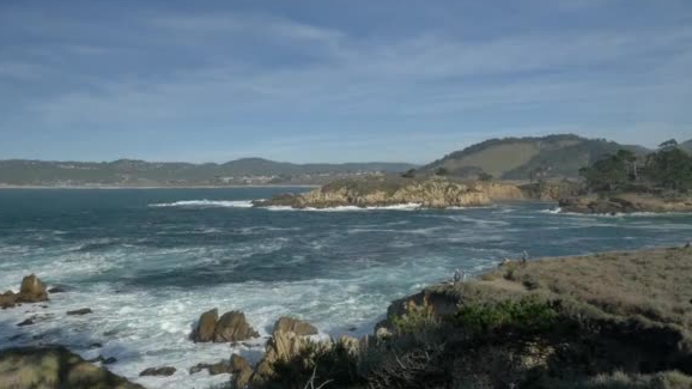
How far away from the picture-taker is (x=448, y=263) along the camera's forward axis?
3708 centimetres

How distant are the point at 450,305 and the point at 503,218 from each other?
6104 cm

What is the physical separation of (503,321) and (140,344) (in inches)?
605

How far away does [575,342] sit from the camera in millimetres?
10676

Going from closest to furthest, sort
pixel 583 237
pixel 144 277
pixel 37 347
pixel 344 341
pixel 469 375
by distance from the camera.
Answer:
pixel 469 375
pixel 344 341
pixel 37 347
pixel 144 277
pixel 583 237

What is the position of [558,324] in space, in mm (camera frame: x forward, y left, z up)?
(10567, -4254, -2614)

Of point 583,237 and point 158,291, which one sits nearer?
point 158,291

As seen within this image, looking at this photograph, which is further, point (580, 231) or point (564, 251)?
point (580, 231)

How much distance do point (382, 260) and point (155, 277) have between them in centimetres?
1598

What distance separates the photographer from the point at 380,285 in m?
30.1

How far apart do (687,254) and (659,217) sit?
185ft

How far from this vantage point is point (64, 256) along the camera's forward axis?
41711mm

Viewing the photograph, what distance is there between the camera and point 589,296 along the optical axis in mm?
18957

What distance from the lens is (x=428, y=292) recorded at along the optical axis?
72.7ft

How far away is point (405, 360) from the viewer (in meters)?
8.80

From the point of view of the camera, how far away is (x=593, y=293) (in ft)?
63.1

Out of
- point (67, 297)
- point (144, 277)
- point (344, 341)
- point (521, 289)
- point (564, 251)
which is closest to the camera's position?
point (344, 341)

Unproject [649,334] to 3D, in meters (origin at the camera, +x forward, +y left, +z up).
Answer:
(12.64, -7.27, -3.36)

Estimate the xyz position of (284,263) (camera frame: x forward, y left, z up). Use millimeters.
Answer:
(38225, 4455, -5024)

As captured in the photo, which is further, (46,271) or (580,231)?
(580,231)

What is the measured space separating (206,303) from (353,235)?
31299 mm

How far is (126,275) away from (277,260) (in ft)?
35.3

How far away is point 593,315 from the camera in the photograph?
14995mm
